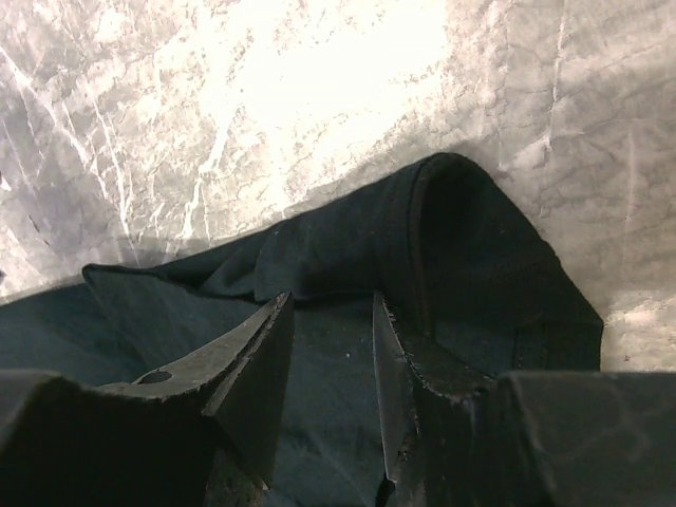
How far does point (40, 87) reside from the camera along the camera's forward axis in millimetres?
205

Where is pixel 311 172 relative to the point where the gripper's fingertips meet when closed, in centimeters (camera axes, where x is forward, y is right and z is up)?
(1.4, -0.9, 4.9)

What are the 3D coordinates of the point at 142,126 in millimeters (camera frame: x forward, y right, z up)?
(189, -94, 57)

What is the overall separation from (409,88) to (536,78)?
0.037m

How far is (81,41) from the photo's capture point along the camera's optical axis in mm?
180

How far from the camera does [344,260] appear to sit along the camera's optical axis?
14.2 cm

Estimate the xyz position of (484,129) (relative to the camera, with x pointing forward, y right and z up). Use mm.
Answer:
(129, 43, 38)

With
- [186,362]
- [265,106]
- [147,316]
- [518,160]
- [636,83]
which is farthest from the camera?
[147,316]

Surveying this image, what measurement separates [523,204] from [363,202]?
2.05 inches

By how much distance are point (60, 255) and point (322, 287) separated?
0.222 m

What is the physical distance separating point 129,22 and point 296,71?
0.077 metres

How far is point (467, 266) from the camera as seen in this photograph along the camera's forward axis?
0.135m

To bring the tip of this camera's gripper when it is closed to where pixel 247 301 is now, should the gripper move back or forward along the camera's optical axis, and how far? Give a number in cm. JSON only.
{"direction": "forward", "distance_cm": 3.0}

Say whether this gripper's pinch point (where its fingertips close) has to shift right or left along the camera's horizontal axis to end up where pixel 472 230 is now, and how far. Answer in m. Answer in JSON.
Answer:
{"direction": "right", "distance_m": 0.046}

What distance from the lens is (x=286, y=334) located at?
0.139 metres

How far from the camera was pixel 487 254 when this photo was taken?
0.133 meters

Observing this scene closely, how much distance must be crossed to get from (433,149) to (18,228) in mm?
294

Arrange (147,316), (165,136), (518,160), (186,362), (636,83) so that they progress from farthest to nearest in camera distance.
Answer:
1. (147,316)
2. (165,136)
3. (518,160)
4. (636,83)
5. (186,362)

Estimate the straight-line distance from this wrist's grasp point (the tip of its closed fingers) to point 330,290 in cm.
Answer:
0.6

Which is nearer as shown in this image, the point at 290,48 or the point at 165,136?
the point at 290,48

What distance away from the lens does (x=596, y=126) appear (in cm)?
11.6

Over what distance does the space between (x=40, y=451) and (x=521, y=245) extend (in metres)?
0.127

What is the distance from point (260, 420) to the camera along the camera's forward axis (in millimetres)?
99

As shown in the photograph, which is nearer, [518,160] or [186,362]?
[186,362]

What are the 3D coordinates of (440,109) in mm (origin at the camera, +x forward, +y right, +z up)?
(132, 30, 45)

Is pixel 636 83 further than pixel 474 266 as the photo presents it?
No

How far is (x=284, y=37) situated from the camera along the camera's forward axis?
14.1 centimetres
